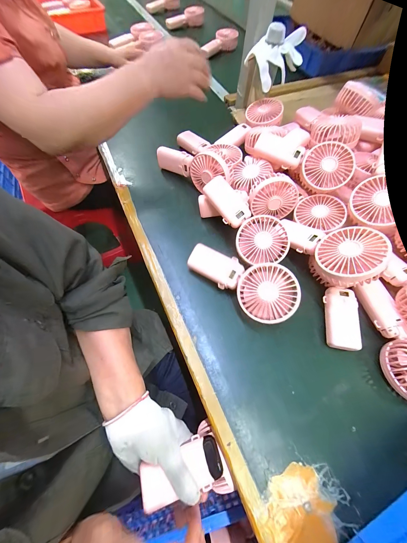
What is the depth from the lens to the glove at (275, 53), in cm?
46.0
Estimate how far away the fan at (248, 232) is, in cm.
37.1
